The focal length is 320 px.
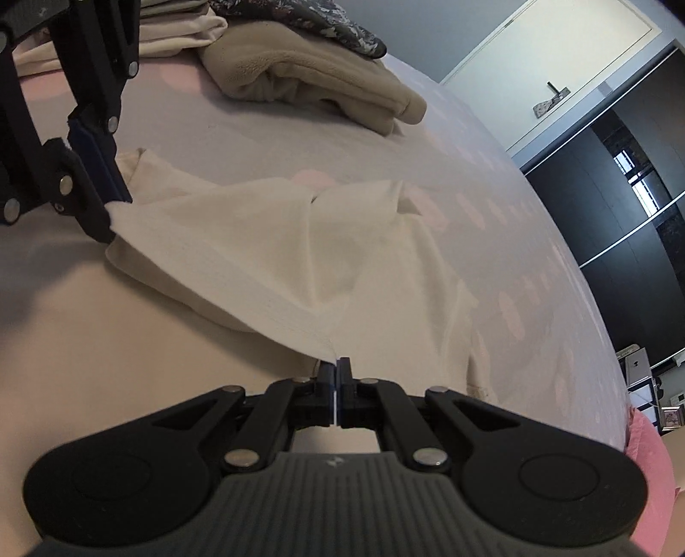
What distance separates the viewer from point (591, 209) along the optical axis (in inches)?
61.42

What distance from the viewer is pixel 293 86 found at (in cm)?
28.6

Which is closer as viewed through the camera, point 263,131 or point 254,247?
point 254,247

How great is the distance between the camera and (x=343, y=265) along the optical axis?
0.719 ft

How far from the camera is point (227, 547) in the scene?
0.035m

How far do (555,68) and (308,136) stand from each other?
2.201 metres

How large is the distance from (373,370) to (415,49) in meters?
2.684

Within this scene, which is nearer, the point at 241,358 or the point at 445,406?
the point at 445,406

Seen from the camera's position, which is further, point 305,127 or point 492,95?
point 492,95

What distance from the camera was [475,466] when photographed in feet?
0.171

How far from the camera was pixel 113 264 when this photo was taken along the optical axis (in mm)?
131

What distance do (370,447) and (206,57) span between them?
1.161ft

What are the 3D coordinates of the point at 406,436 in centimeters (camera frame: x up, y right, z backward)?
(-3.2, 1.5, -6.5)

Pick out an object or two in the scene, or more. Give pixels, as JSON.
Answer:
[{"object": "pink pillow", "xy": [650, 471]}, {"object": "floral garment", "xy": [308, 16]}, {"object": "stretched T-shirt", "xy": [299, 239]}]

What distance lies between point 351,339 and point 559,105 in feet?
7.596

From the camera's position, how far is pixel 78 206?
10.9cm

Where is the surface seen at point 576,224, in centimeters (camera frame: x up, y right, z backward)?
(45.8, 157.8, -165.9)

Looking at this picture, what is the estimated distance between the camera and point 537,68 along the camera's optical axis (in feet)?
4.634
